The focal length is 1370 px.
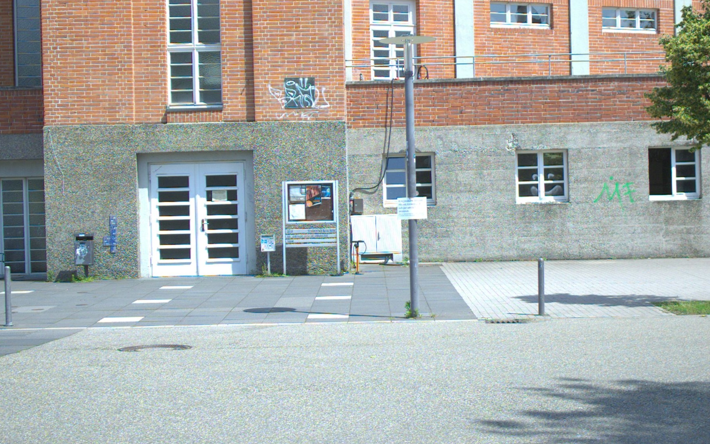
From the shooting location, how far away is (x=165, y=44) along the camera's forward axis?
2763cm

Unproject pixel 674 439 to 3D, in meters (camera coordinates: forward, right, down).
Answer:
(8.63, 2.02, 1.37)

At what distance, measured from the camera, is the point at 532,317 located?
18720 millimetres

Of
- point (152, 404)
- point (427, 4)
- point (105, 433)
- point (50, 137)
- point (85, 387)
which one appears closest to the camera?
point (105, 433)

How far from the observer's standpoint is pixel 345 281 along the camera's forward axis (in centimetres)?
2562

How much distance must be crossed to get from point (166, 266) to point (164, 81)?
3733mm

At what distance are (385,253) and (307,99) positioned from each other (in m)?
4.42

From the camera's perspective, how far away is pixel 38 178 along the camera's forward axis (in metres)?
30.5

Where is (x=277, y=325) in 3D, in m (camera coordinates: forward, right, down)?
(18.20, -1.03, 1.37)

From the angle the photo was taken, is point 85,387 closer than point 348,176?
Yes

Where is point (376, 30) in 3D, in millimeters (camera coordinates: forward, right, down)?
(31622, 497, -4392)

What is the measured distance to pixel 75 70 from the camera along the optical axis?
27532 millimetres

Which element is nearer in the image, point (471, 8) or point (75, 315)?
point (75, 315)

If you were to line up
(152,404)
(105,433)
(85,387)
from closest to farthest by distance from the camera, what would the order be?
(105,433) < (152,404) < (85,387)

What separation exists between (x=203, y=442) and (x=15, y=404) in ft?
7.86

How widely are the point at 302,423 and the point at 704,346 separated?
6191mm

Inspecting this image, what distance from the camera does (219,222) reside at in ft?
91.4

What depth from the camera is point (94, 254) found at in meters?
26.9

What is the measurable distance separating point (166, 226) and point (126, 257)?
1040 mm

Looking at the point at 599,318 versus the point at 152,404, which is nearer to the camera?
the point at 152,404

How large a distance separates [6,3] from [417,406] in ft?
80.9

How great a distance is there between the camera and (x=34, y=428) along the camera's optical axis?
9.08 meters

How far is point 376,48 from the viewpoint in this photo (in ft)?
104
